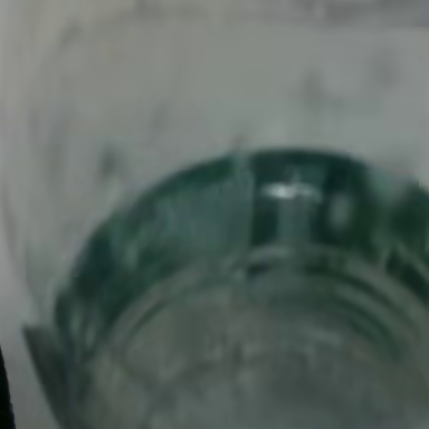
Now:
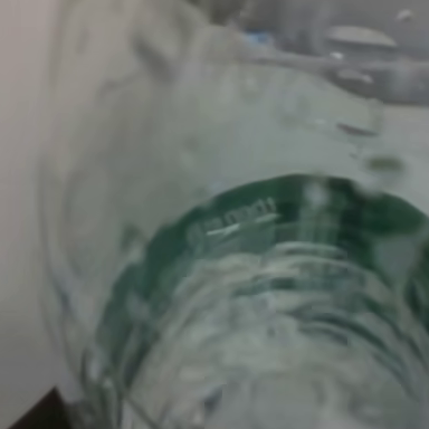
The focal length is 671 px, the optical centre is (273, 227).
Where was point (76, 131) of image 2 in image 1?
out of view
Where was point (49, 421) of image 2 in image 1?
on the gripper
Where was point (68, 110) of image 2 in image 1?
out of view
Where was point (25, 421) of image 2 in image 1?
on the gripper
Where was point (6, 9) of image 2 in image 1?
out of view
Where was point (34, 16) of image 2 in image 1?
out of view
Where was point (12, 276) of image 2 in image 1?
out of view
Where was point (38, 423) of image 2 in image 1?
on the gripper
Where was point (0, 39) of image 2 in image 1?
out of view
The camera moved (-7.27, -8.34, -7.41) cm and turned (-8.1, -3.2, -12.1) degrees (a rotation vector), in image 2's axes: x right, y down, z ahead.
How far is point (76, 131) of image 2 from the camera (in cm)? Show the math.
Match in image 1: out of view, so can't triangulate
Estimated depth ≈ 28.3 cm
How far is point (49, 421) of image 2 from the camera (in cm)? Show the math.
Match in image 1: it moves with the camera, so can't triangulate
Estimated depth ≈ 10.8 cm
